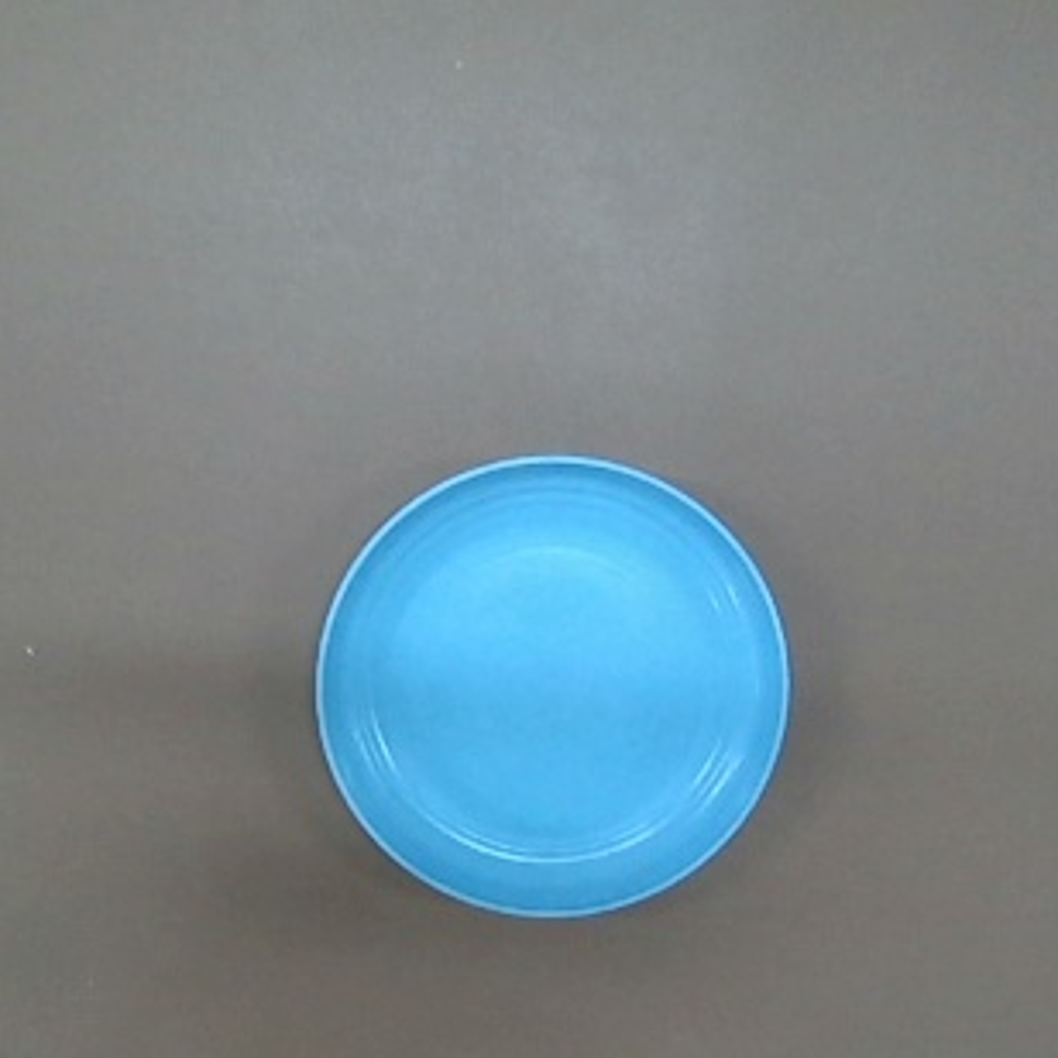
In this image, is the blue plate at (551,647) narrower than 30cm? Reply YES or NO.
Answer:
YES.
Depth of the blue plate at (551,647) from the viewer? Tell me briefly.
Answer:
The depth of the blue plate at (551,647) is 56.8cm.
